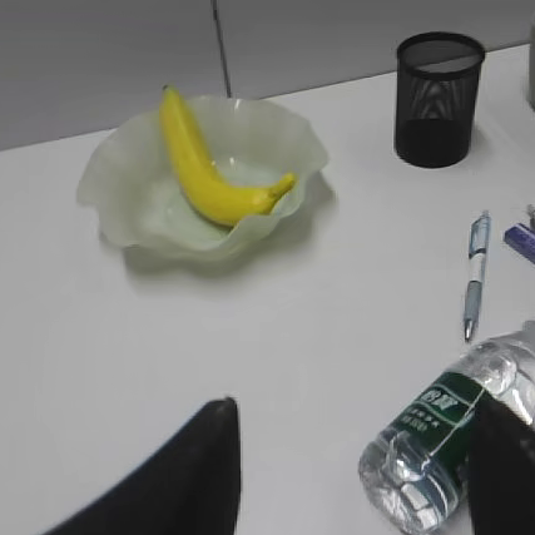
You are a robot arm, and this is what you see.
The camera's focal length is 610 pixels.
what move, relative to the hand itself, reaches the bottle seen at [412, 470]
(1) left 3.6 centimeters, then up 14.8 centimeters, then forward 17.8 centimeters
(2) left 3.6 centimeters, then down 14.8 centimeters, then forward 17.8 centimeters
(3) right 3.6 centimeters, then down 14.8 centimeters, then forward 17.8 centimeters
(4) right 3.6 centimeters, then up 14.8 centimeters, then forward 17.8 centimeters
3
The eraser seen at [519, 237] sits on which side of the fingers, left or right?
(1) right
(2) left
1
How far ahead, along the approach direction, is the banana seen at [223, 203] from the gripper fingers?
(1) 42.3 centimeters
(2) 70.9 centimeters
1
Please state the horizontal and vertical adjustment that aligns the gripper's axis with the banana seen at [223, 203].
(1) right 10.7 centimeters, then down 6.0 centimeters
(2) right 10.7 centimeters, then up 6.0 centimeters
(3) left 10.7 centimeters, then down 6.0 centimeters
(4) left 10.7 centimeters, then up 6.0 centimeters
3
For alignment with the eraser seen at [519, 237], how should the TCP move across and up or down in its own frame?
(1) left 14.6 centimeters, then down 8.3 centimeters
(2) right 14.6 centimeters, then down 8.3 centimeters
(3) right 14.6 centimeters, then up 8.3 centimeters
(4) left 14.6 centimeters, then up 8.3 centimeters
2
